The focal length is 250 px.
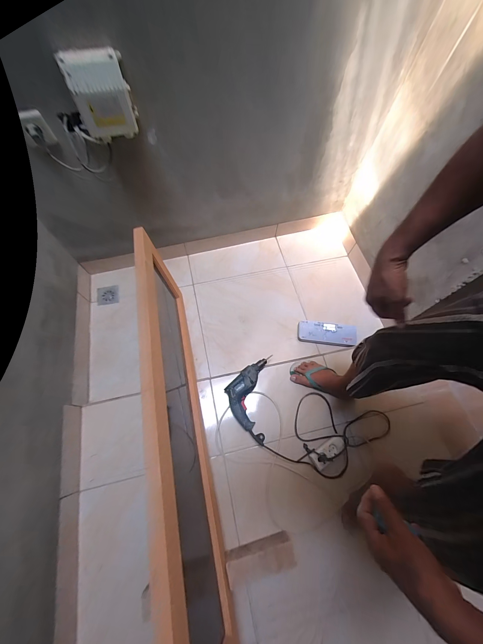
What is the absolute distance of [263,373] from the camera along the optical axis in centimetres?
104.2

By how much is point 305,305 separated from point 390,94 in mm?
832

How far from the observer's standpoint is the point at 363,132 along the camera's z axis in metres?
0.972

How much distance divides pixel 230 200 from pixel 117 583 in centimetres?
148.2

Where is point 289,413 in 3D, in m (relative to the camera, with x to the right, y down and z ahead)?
(0.192, 0.365, 0.989)

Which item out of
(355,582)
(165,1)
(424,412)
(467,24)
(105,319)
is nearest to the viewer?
(165,1)

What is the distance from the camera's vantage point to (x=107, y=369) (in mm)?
1084

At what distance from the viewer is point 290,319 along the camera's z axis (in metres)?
1.219

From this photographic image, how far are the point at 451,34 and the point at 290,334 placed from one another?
3.421 ft

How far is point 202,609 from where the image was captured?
63.9 cm

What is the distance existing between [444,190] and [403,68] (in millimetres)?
799

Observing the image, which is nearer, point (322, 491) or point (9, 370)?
point (9, 370)

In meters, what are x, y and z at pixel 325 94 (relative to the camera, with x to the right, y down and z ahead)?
(0.270, -0.732, 0.801)

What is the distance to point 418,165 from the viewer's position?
878mm

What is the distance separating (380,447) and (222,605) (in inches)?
29.48

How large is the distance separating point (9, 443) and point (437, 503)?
1.017 metres

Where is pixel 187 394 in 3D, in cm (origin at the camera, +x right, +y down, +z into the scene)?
(-22.0, 29.7, 102.4)

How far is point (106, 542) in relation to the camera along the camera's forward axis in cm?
83.9

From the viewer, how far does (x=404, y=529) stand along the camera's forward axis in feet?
1.193

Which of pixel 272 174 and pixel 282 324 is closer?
pixel 272 174

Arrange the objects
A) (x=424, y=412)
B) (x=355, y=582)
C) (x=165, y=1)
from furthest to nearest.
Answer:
(x=424, y=412), (x=355, y=582), (x=165, y=1)

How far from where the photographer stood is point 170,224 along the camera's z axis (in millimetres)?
1148

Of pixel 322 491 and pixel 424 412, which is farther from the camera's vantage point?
pixel 424 412
